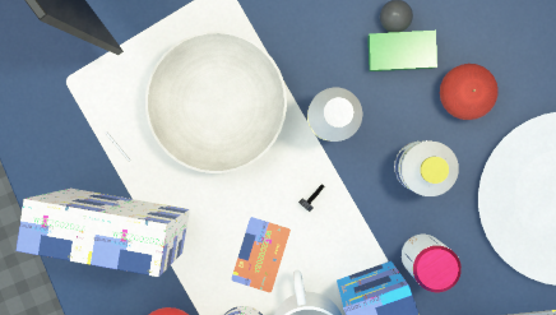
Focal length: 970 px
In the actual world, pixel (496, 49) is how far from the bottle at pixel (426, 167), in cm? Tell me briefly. Roughly 21.9 cm in a straight line.
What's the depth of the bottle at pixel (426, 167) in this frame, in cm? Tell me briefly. Looks like 109.6 cm.
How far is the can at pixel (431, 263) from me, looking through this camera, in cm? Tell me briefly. 109.8 cm from the camera.
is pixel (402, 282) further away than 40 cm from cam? Yep
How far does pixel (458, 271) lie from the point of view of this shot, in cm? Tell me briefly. Maybe 109.8 cm.
